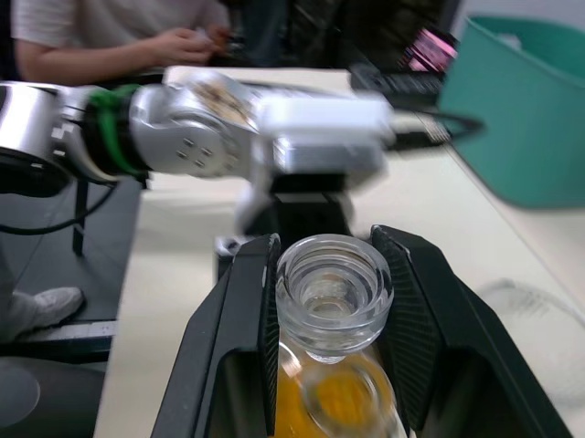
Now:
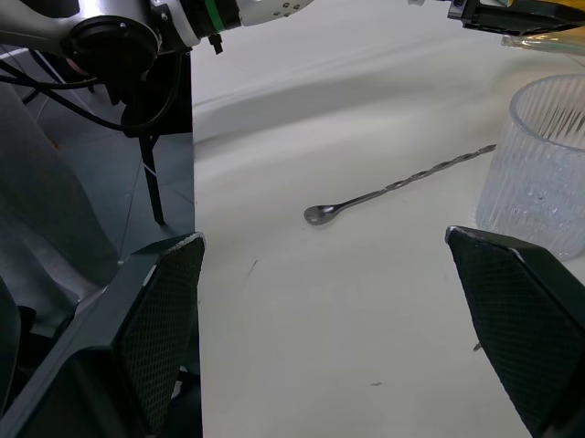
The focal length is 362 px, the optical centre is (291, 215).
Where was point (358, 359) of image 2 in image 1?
out of view
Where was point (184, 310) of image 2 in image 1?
on the gripper
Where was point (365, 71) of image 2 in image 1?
hidden
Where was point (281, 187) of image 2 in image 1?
hidden
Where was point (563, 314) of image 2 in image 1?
on the gripper
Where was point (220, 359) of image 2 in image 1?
out of view
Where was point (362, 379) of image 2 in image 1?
out of view
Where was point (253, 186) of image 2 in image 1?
[193, 300]
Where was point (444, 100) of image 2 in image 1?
hidden
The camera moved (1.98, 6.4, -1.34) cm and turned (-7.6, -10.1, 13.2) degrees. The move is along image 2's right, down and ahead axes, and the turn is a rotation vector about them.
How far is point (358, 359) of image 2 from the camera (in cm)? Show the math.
In image 1: out of view, so can't triangulate
Depth ≈ 20.7 cm
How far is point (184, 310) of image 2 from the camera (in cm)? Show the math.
In image 1: it moves with the camera, so can't triangulate
Depth ≈ 8.4 cm
